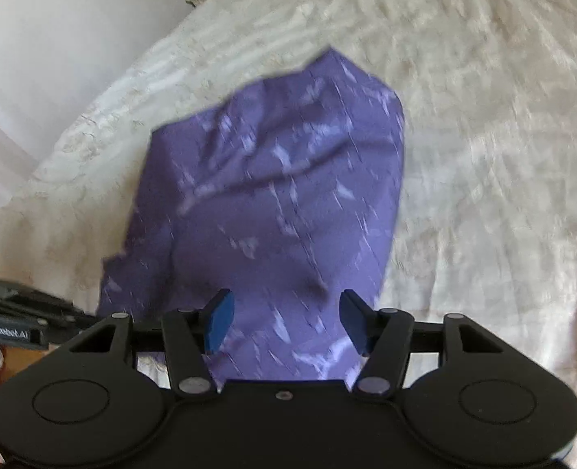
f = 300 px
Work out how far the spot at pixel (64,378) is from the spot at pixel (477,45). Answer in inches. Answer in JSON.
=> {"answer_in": 20.6}
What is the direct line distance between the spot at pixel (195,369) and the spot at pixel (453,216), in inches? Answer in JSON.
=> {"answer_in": 9.3}
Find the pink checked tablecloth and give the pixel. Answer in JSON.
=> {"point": null}
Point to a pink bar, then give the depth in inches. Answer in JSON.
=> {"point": null, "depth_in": null}
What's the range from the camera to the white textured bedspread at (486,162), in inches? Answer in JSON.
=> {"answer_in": 9.3}
